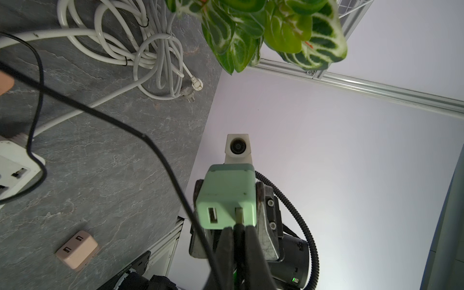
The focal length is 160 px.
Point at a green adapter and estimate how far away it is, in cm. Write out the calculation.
Position in the image: (228, 191)
Edge pixels: (197, 197), (255, 195)
Size in pixels = √((255 - 197)² + (197 - 195)²) = 58 px
Actual size ≈ 3.8 cm
Depth = focal length × actual size / size in pixels = 160 × 3.8 / 58 = 10.5 cm
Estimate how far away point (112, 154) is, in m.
0.303
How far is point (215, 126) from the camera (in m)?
0.733
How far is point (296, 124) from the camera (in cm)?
68.2
